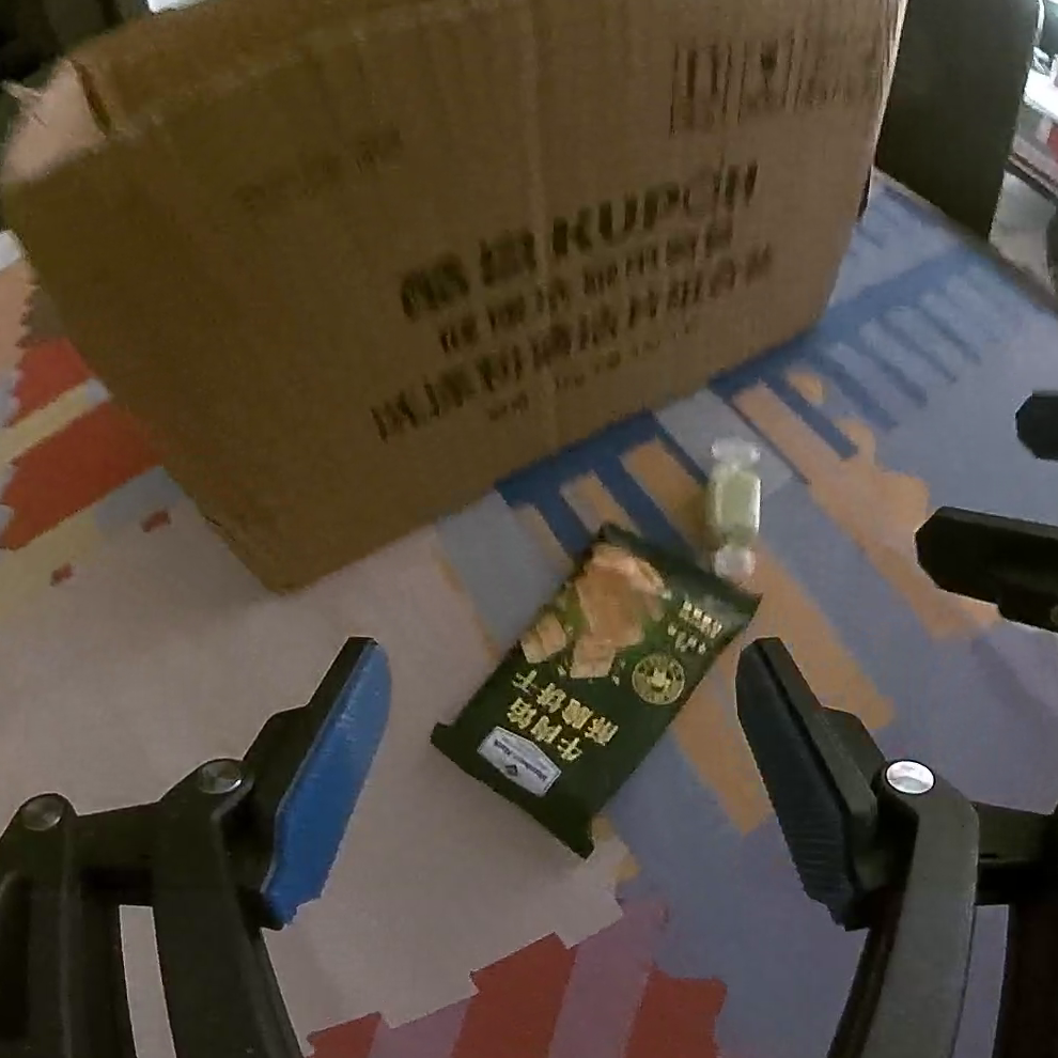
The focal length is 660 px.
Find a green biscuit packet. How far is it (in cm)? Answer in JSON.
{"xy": [598, 706], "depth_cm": 16.2}
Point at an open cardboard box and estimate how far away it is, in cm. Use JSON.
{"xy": [465, 204], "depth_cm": 12.5}
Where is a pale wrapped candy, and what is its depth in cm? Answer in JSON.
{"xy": [729, 509], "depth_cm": 19.3}
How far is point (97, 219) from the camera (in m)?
0.09
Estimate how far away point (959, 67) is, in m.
0.47
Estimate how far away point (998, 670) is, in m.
0.17
